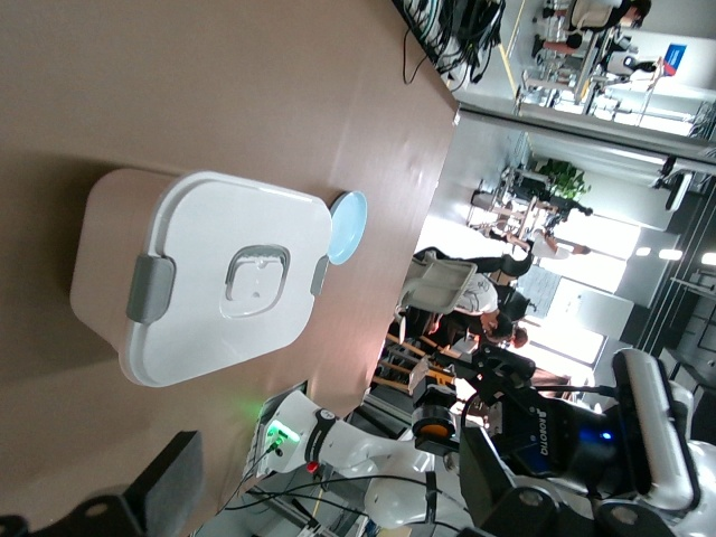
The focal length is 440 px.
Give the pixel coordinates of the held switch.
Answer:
(433, 423)

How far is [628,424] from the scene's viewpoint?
1.079 feet

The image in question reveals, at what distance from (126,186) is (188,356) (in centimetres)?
19.3

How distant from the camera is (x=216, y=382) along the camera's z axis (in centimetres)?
82.3

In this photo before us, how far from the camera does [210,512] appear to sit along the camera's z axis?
3.198 feet

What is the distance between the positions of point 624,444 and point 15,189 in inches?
23.01

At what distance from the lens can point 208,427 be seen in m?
0.853

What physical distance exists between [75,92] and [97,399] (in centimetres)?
39.7

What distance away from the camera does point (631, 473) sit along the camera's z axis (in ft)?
1.026

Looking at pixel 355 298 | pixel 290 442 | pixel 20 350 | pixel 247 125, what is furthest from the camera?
pixel 355 298

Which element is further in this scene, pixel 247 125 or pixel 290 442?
pixel 290 442

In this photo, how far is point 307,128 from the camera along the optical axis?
0.805 meters

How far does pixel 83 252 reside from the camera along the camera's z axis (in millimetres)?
477

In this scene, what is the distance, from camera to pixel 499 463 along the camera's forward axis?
0.401 ft

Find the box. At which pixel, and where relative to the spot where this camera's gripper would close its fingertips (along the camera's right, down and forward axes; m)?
(212, 280), offset (-0.154, -0.055, 0.310)

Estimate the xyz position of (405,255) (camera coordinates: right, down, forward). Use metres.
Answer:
(0.163, -0.065, 1.616)

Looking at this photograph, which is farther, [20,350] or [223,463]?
[223,463]

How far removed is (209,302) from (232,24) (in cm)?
38.0

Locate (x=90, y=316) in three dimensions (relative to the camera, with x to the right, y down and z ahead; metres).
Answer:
(-0.301, 0.047, 0.477)
